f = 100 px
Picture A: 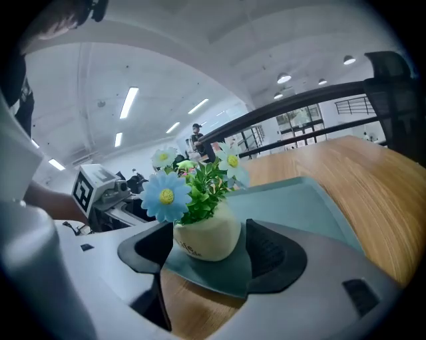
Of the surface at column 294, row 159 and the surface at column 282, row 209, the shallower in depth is the surface at column 282, row 209.
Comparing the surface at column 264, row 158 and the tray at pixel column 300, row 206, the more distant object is the surface at column 264, row 158.
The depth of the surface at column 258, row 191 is 25.4 centimeters.
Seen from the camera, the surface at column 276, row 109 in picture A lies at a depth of 45.4 centimeters.
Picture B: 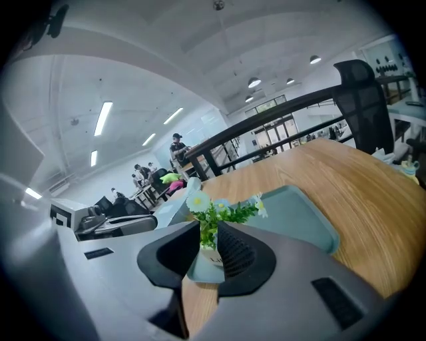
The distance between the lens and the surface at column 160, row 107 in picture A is 385.8 centimeters.
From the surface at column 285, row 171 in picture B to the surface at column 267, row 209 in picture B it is 21.7 centimeters.
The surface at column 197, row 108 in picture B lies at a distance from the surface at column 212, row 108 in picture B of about 79.9 centimeters.
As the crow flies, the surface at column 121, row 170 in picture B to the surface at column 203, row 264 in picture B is 659.6 centimeters.
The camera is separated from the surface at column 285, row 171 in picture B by 37.2 centimeters.
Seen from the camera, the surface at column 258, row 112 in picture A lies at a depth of 51.4 centimeters.
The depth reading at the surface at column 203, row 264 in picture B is 19.5 centimeters.
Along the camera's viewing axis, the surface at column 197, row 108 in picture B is 457.2 centimeters out.
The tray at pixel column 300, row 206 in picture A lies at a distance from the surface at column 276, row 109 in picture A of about 54.8 centimeters.
